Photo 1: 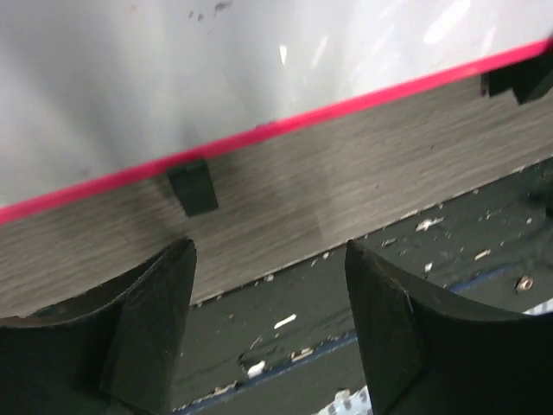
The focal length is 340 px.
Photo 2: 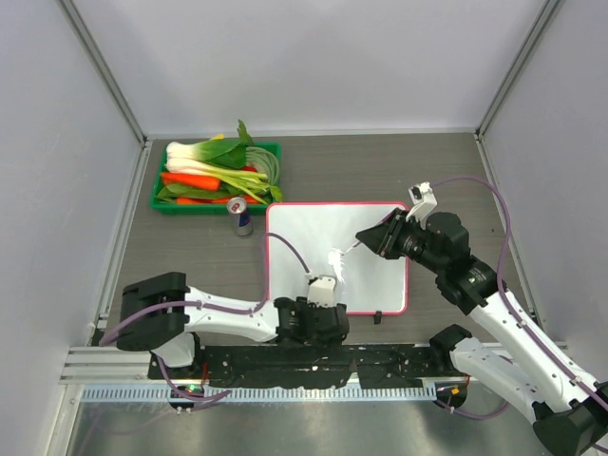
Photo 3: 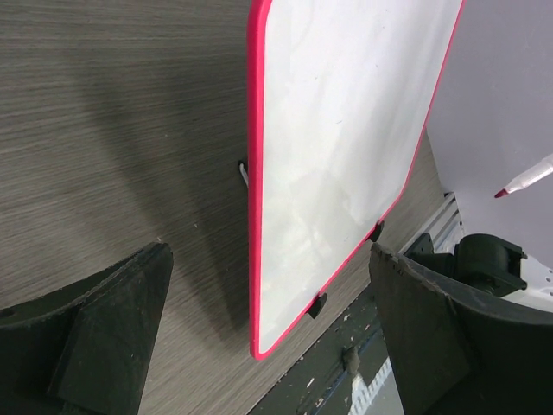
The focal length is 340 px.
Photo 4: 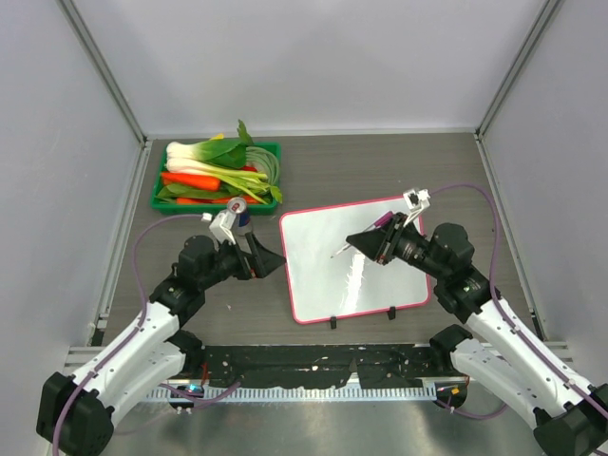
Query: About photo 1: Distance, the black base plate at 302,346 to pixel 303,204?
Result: 8.5 cm
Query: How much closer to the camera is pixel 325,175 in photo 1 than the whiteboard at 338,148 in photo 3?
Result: 8.1 cm
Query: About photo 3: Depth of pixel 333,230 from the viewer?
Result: 30.6 cm
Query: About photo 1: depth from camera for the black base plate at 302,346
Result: 19.2 cm
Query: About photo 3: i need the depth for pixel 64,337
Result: 7.2 cm
